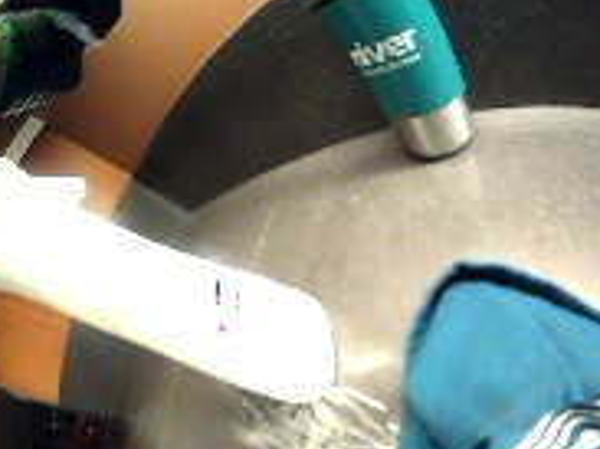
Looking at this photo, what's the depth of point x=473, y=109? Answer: Close to 28.6 cm.
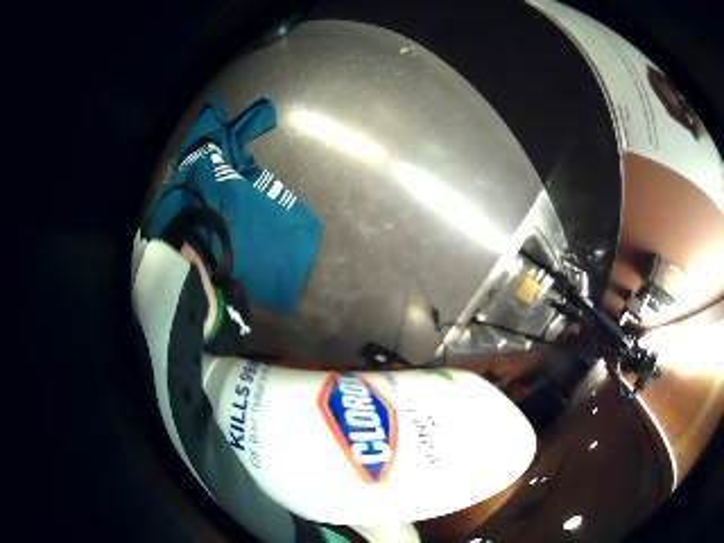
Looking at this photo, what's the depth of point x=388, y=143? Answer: Close to 21.7 cm.
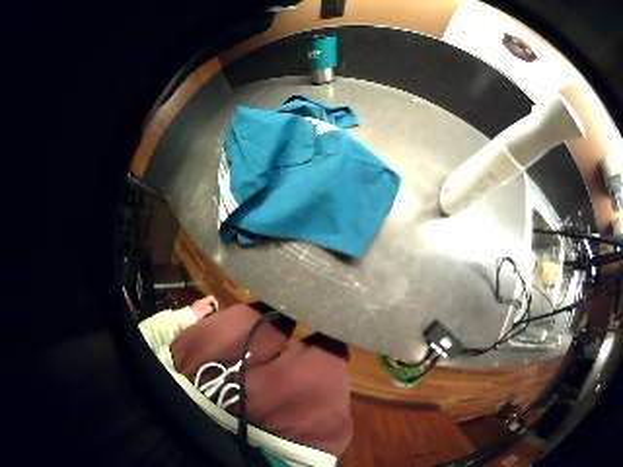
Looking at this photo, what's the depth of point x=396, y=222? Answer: Close to 26.7 cm.
